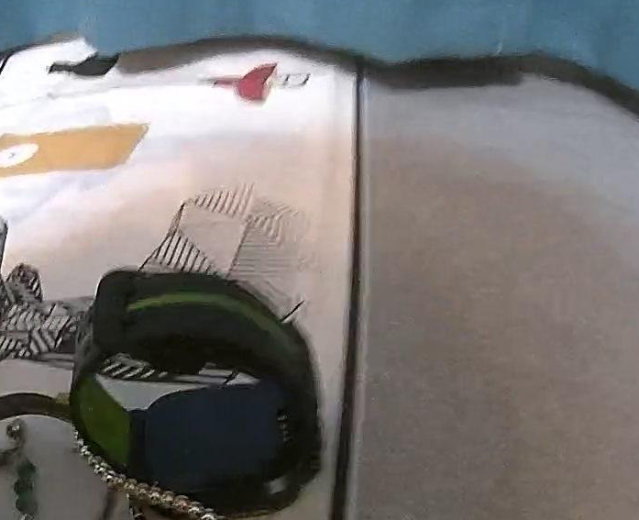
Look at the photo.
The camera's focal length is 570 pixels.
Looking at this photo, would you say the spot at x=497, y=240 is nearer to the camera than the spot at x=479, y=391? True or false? False.
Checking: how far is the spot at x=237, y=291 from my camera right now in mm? Approx. 124 millimetres.
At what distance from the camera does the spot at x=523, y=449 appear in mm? Approx. 157 millimetres.
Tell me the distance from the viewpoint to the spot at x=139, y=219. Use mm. Approx. 251 millimetres.
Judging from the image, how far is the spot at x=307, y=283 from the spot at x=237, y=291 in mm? Approx. 90 millimetres.
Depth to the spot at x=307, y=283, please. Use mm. Approx. 214 millimetres.
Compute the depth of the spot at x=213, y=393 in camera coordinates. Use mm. Approx. 150 millimetres.
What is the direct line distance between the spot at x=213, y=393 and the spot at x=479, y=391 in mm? Approx. 85 millimetres.
